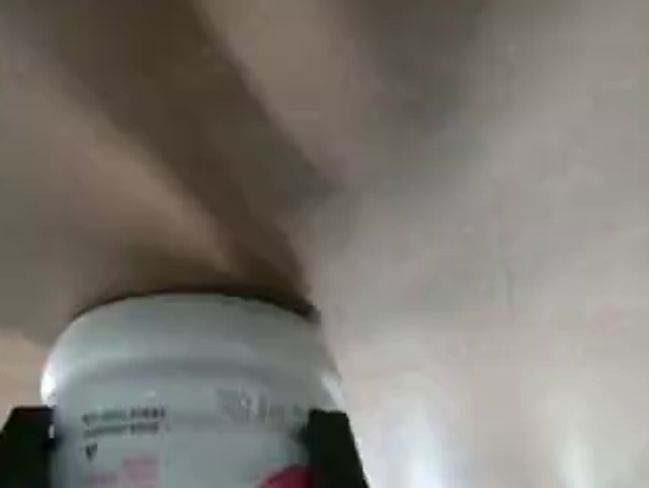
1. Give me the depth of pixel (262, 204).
12.4 centimeters
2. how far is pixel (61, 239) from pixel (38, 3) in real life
5.8 centimeters
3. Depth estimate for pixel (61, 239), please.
13.1 centimeters
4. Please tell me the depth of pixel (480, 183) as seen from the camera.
12.3 centimeters
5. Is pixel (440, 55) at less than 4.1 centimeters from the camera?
No
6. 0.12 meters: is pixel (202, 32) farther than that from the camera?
No
